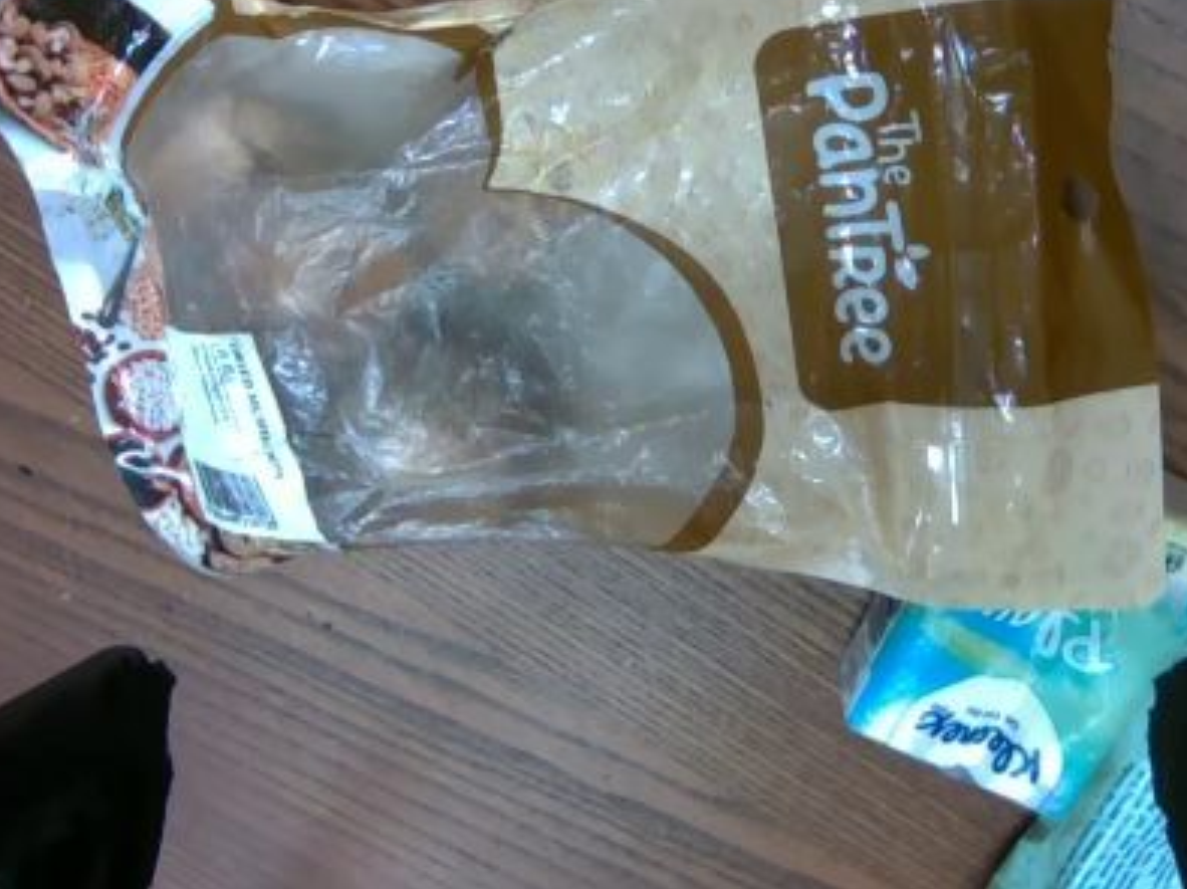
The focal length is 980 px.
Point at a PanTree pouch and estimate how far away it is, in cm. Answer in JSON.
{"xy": [622, 257], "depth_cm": 18.1}
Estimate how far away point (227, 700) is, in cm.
27.1
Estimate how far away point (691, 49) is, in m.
0.168
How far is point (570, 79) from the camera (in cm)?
16.9
